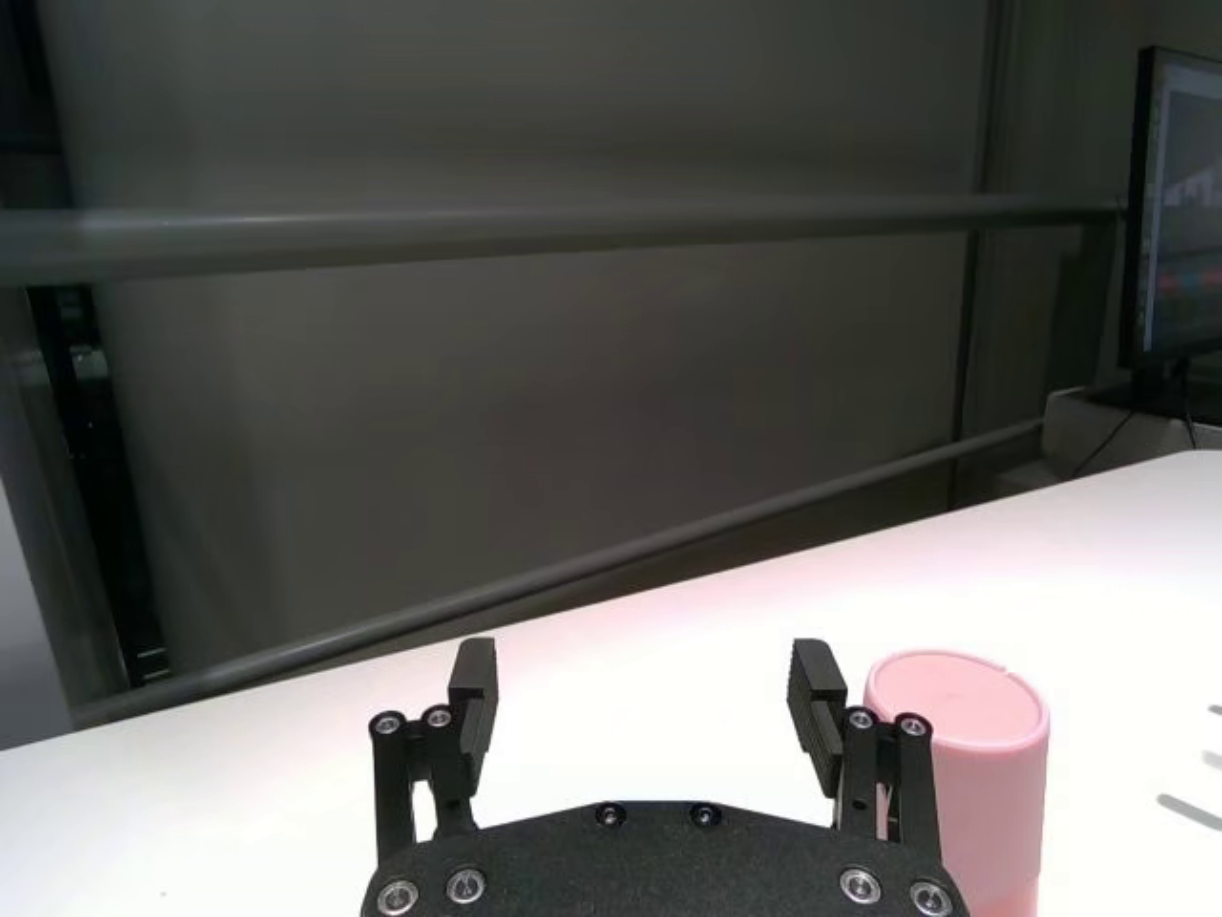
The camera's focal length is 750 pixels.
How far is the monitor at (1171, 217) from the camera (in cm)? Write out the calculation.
Actual size ~ 35.6 cm
Endpoints: (1171, 52), (1171, 360)
Size in pixels = 360 - 52 = 308 px
Distance = focal length * actual size / size in pixels = 750 * 35.6 / 308 = 86.7 cm
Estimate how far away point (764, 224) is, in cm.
76.3
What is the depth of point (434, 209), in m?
0.599
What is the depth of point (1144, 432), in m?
1.034
